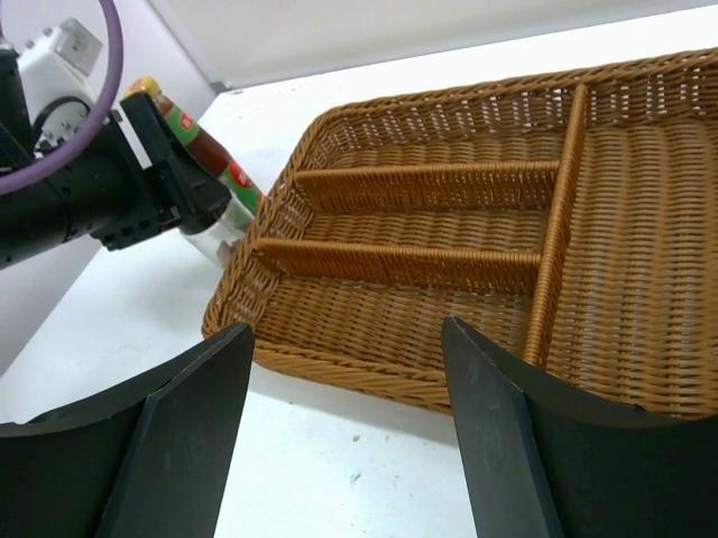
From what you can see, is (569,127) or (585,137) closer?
(569,127)

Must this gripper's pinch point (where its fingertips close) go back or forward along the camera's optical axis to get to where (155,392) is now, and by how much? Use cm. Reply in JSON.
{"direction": "back", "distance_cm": 6.3}

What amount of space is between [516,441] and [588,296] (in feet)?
0.865

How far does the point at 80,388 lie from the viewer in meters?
0.497

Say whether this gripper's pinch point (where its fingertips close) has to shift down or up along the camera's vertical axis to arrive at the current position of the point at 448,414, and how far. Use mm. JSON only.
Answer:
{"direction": "down", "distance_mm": 77}

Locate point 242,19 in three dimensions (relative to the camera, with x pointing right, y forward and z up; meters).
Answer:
(-0.190, 0.704, 0.409)

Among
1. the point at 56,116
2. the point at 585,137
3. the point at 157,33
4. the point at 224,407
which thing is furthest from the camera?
the point at 157,33

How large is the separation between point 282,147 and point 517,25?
341mm

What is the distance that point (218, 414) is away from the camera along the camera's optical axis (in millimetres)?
113

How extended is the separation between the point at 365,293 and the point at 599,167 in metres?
0.222

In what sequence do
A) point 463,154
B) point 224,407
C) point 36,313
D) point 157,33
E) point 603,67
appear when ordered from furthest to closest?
point 157,33, point 36,313, point 463,154, point 603,67, point 224,407

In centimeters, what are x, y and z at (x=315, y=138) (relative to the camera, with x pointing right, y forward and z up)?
(-4.9, 47.7, 14.6)

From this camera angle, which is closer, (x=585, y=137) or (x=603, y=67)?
(x=603, y=67)

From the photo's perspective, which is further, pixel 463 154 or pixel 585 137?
pixel 463 154

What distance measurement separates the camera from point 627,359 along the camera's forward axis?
27.4 centimetres

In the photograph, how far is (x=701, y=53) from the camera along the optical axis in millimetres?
318

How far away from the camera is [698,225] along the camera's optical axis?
30.1cm

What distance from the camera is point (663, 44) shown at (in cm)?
42.3

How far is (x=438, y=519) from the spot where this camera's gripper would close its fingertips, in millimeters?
193

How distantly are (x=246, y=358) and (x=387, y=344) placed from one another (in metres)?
0.222

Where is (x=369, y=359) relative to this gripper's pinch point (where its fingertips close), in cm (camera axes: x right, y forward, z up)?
(1.2, 20.2, -4.9)

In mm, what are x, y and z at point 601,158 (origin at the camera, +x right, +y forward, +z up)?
(202, 366, 96)

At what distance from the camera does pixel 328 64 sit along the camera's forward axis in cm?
71.6

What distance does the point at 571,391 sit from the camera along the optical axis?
84 mm

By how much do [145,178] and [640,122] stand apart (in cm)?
40.0

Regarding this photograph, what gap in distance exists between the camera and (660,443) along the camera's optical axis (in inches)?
1.68

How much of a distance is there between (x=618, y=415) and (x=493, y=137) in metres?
0.406
